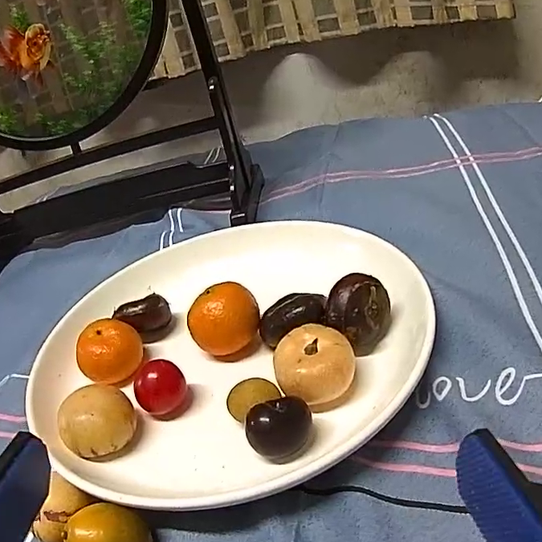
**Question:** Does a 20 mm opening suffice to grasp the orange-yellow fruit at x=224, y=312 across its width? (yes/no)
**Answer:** No.

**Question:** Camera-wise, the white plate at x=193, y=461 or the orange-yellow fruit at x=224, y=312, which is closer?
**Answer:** The white plate.

